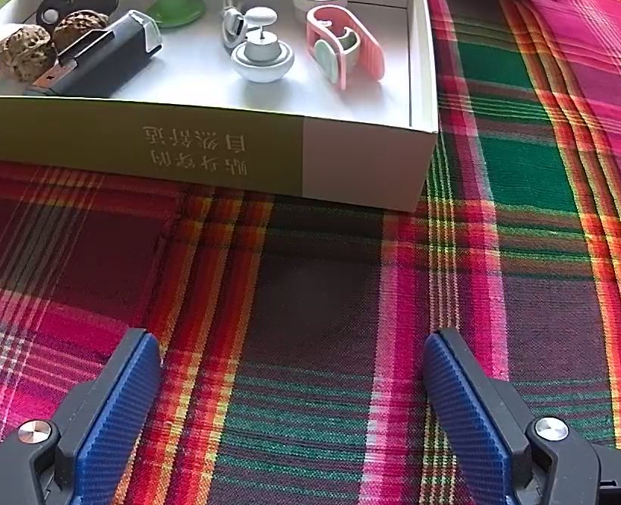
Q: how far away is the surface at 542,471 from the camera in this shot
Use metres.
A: 0.070 metres from the camera.
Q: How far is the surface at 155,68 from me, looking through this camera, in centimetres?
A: Looks like 19.5 centimetres.
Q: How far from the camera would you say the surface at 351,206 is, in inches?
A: Roughly 6.0 inches from the viewpoint.
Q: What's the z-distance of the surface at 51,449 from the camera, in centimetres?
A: That's 6.8 centimetres.
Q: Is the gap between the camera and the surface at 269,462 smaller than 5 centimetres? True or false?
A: false
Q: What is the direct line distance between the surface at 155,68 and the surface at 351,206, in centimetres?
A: They're about 11.7 centimetres apart.
